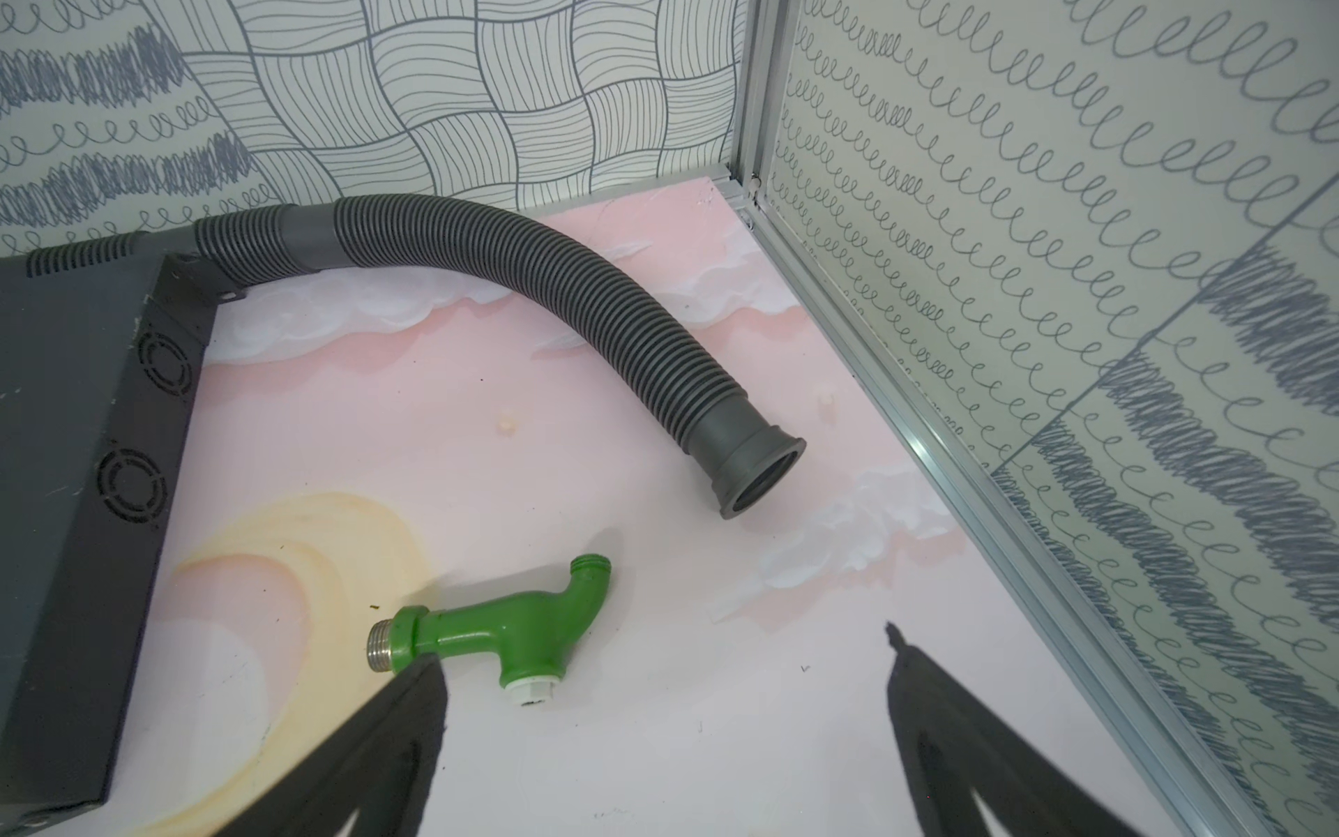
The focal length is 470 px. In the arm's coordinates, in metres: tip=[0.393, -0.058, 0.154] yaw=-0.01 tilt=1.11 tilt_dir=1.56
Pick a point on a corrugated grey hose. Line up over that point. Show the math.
Corrugated grey hose: at (379, 231)
Where the gripper would land: (665, 739)
Gap right in the image ~ -0.200 m
Gap up in the image ~ 0.269 m
Image right, in the arm's axes = (cos(yaw), sin(yaw)) = (cos(-0.01), sin(-0.01)) = (1.000, -0.010)
Image up, in the arm's axes = (-sin(yaw), cos(yaw)) = (0.010, 1.000)
Move = gap right * image right + gap up * image up = -0.200 * (1.000, -0.010) + 0.269 * (0.010, 1.000) = (-0.197, 0.271) m
Goal = tip + move = (0.393, -0.058) + (-0.197, 0.271) = (0.196, 0.213) m
Length of the move = sqrt((-0.197)**2 + 0.271**2) = 0.335 m
Lined up already (within 0.02 m)? 0.335 >= 0.02, so no
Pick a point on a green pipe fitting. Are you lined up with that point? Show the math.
Green pipe fitting: at (527, 626)
Where the gripper would land: (665, 739)
Gap right in the image ~ -0.061 m
Gap up in the image ~ 0.037 m
Image right, in the arm's axes = (cos(yaw), sin(yaw)) = (cos(-0.01), sin(-0.01)) = (1.000, -0.010)
Image up, in the arm's axes = (-sin(yaw), cos(yaw)) = (0.010, 1.000)
Move = gap right * image right + gap up * image up = -0.061 * (1.000, -0.010) + 0.037 * (0.010, 1.000) = (-0.061, 0.038) m
Goal = tip + move = (0.393, -0.058) + (-0.061, 0.038) = (0.332, -0.020) m
Length of the move = sqrt((-0.061)**2 + 0.038**2) = 0.072 m
Lined up (within 0.02 m)? 0.072 >= 0.02, so no
